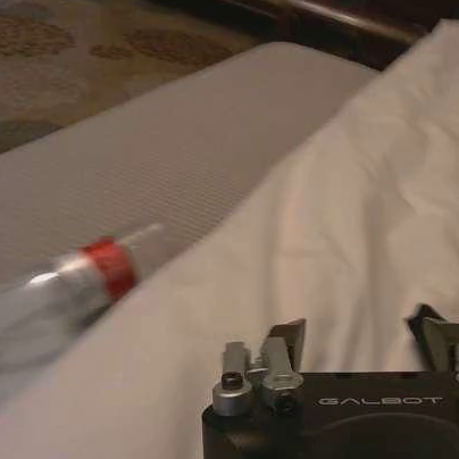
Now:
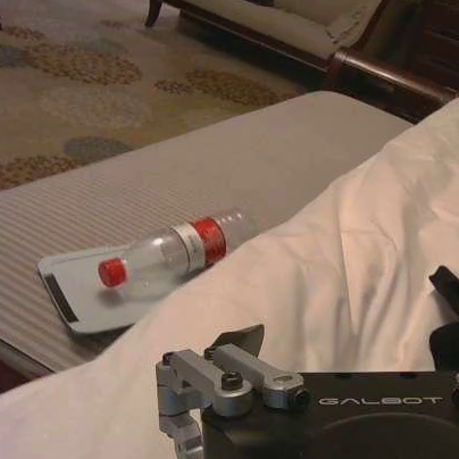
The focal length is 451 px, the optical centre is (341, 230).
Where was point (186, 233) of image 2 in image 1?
[76, 265]
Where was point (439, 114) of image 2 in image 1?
[407, 57]
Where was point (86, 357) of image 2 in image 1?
out of view
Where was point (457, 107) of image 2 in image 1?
[427, 47]
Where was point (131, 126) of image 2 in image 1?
[63, 103]
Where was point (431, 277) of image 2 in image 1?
[407, 321]
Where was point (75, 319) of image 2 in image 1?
out of view
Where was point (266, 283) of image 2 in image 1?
[129, 400]
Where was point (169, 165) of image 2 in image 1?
[77, 158]
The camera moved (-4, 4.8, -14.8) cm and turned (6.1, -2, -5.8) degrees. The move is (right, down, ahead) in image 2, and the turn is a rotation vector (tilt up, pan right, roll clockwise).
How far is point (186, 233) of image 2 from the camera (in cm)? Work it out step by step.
Same point in image 1: (76, 265)
Lens distortion: small
With the camera's turn undone = (76, 265) rotated by (-6.1, 2, 5.8) degrees = (90, 286)
Parallax in x = 90 - 186 = -96 px
Pixels from centre = 90 - 341 = -251 px
Depth = (focal length · move right - pixels from centre · move ahead) / parallax = (451 · (-4) - (-251) · (-14.8)) / (-96) = (-1804 - 3714.8) / (-96) = -5518.8 / (-96) = 57.5 cm
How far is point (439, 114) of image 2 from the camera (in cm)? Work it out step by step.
Same point in image 1: (407, 57)
Lens distortion: small
With the camera's turn undone = (407, 57) rotated by (-6.1, 2, 5.8) degrees = (435, 117)
Parallax in x = 435 - 439 = -4 px, too small to triangulate
Depth ≈ 113.7 cm
